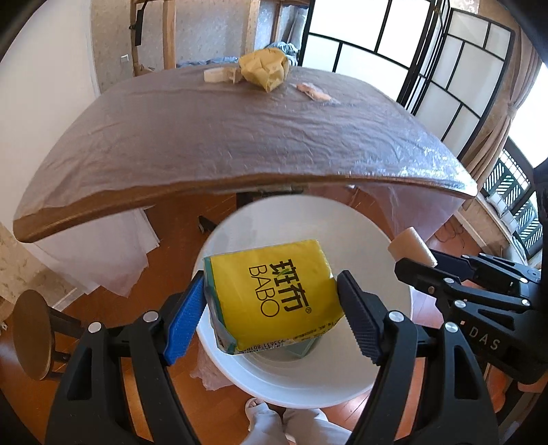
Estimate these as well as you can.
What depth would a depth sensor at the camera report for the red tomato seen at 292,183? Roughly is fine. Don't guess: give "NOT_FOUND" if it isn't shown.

NOT_FOUND

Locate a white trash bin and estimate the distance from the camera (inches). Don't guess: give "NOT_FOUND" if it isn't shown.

342,225, 12 inches

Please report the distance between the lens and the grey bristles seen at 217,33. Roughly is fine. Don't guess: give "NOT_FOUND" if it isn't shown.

NOT_FOUND

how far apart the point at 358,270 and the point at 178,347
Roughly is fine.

11 inches.

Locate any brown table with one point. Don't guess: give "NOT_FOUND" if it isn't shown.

219,136

